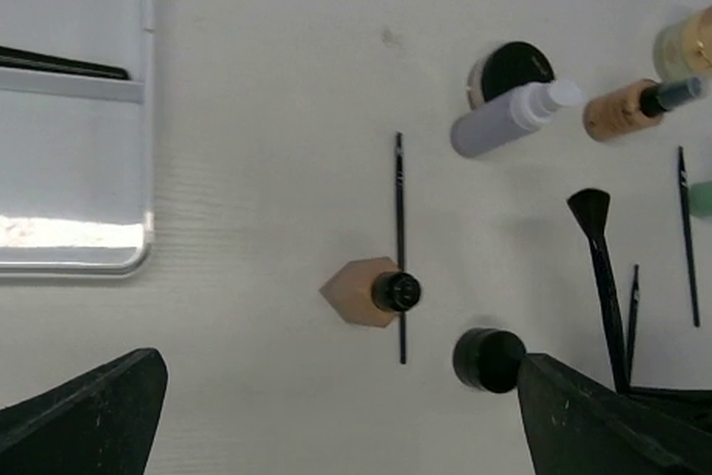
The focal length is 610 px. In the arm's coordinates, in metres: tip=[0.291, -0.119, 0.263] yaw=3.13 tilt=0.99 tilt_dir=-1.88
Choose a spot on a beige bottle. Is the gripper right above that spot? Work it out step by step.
Beige bottle: pixel (373, 292)
Going straight down, the gripper lands at: (195, 335)
Error right in the image ≈ 0.080 m
Error up in the image ≈ 0.025 m
Image right, in the arm's axes = (cos(yaw), sin(yaw)) = (cos(3.13), sin(3.13)) = (-1.000, 0.012)
Image up, in the arm's axes = (-sin(yaw), cos(yaw)) = (-0.012, -1.000)
Move = error right × image right + error up × image up = 0.080 × (-1.000, 0.012) + 0.025 × (-0.012, -1.000) = (-0.080, -0.024) m
New position = tip + move = (0.291, -0.119) + (-0.080, -0.024) = (0.211, -0.143) m
Distance to move = √((-0.080)² + (-0.024)²) = 0.084 m
Lined up (within 0.02 m)? 0.084 ≥ 0.02, so no
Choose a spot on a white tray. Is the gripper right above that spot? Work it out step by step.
White tray: pixel (16, 247)
Going straight down, the gripper lands at: (195, 335)
Error right in the image ≈ -0.100 m
Error up in the image ≈ 0.049 m
Image right, in the arm's axes = (cos(yaw), sin(yaw)) = (cos(3.13), sin(3.13)) = (-1.000, 0.012)
Image up, in the arm's axes = (-sin(yaw), cos(yaw)) = (-0.012, -1.000)
Move = error right × image right + error up × image up = -0.100 × (-1.000, 0.012) + 0.049 × (-0.012, -1.000) = (0.099, -0.050) m
New position = tip + move = (0.291, -0.119) + (0.099, -0.050) = (0.390, -0.169) m
Distance to move = √(0.099² + (-0.050)²) = 0.111 m
Lined up (within 0.02 m)? 0.111 ≥ 0.02, so no
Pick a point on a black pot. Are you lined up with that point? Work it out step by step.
Black pot: pixel (513, 68)
Going straight down, the gripper lands at: (195, 335)
Error right in the image ≈ 0.214 m
Error up in the image ≈ 0.192 m
Image right, in the arm's axes = (cos(yaw), sin(yaw)) = (cos(3.13), sin(3.13)) = (-1.000, 0.012)
Image up, in the arm's axes = (-sin(yaw), cos(yaw)) = (-0.012, -1.000)
Move = error right × image right + error up × image up = 0.214 × (-1.000, 0.012) + 0.192 × (-0.012, -1.000) = (-0.216, -0.189) m
New position = tip + move = (0.291, -0.119) + (-0.216, -0.189) = (0.075, -0.308) m
Distance to move = √((-0.216)² + (-0.189)²) = 0.287 m
Lined up (within 0.02 m)? 0.287 ≥ 0.02, so no
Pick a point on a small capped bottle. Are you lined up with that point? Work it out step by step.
Small capped bottle: pixel (634, 105)
Going straight down, the gripper lands at: (195, 335)
Error right in the image ≈ 0.295 m
Error up in the image ≈ 0.166 m
Image right, in the arm's axes = (cos(yaw), sin(yaw)) = (cos(3.13), sin(3.13)) = (-1.000, 0.012)
Image up, in the arm's axes = (-sin(yaw), cos(yaw)) = (-0.012, -1.000)
Move = error right × image right + error up × image up = 0.295 × (-1.000, 0.012) + 0.166 × (-0.012, -1.000) = (-0.297, -0.162) m
New position = tip + move = (0.291, -0.119) + (-0.297, -0.162) = (-0.006, -0.281) m
Distance to move = √((-0.297)² + (-0.162)²) = 0.338 m
Lined up (within 0.02 m)? 0.338 ≥ 0.02, so no
